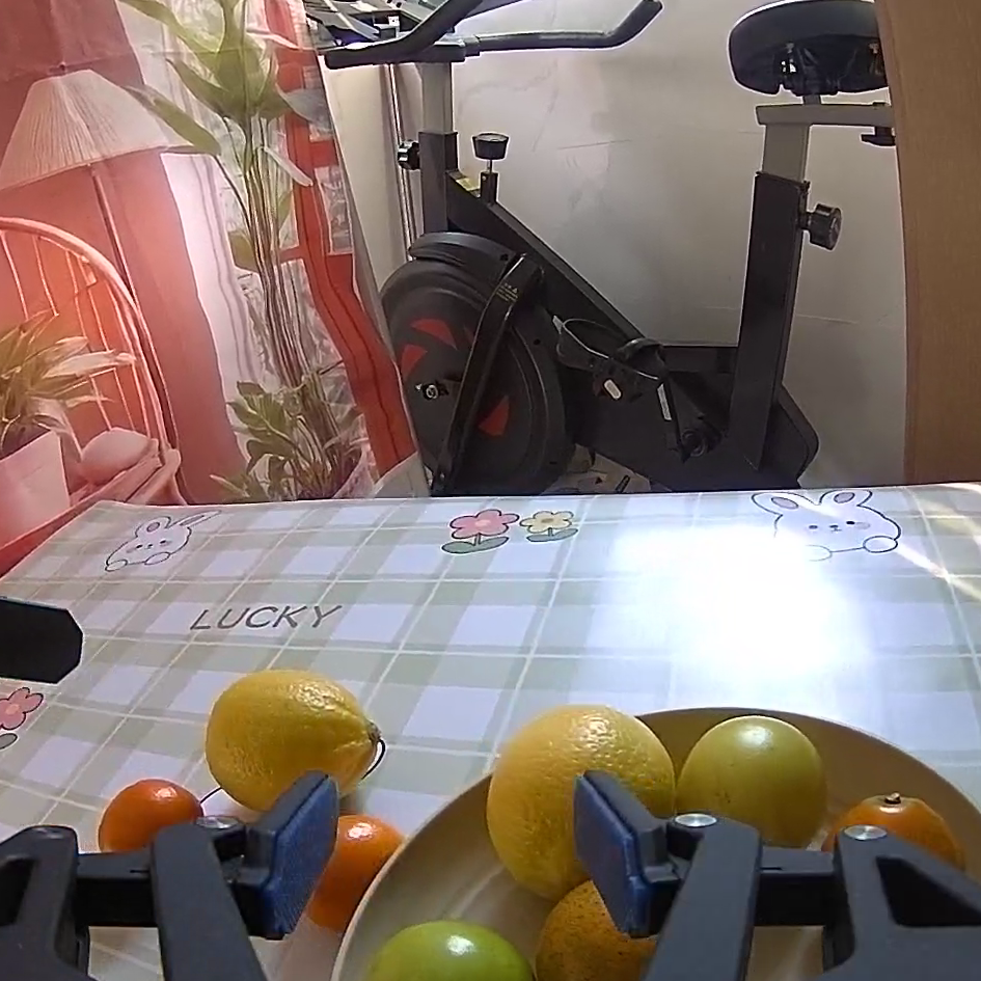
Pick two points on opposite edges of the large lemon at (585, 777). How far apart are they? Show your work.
Real span ≈ 5.4 cm
Edge pixels: (495, 848), (649, 729)
Span in the image = √((649 - 495)² + (848 - 729)²) = 195 px
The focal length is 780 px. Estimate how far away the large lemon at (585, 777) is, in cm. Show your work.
Distance from the camera = focal length × real span / span in the image = 780 × 5.4 / 195 = 21.6 cm
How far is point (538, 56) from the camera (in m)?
1.109
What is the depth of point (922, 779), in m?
0.196
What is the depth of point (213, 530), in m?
0.532
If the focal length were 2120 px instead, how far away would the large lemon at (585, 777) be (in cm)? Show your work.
Distance from the camera = focal length × real span / span in the image = 2120 × 5.4 / 195 = 58.7 cm
